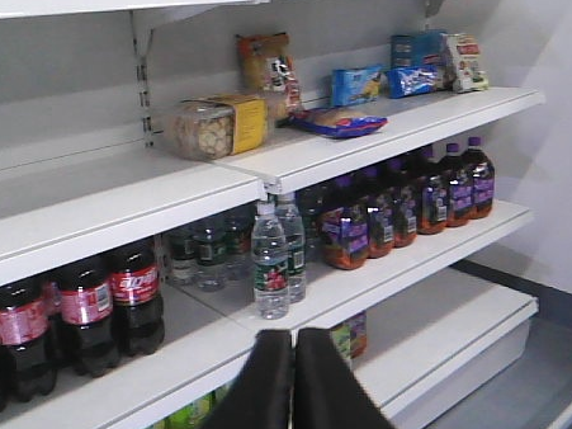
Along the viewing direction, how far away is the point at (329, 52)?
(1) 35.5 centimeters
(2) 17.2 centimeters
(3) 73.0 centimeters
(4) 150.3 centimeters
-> 4
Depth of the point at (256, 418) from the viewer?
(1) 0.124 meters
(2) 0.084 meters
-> 2
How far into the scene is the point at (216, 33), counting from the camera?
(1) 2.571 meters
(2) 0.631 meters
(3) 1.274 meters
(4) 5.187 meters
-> 3
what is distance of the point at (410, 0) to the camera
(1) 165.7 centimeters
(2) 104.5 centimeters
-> 1
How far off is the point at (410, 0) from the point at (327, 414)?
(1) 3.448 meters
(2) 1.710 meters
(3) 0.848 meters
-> 2
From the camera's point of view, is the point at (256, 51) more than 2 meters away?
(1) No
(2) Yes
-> 1
